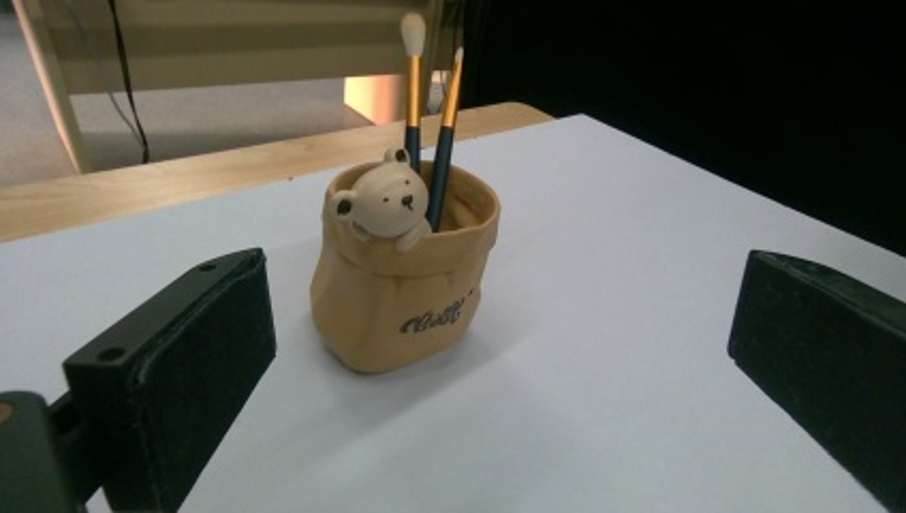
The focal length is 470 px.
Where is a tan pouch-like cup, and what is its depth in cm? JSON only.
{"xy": [394, 300], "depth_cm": 19.1}
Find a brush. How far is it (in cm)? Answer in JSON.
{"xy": [413, 22], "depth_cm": 22.1}
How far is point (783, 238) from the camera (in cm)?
40.9
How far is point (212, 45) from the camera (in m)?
1.317
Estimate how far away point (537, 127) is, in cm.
52.5
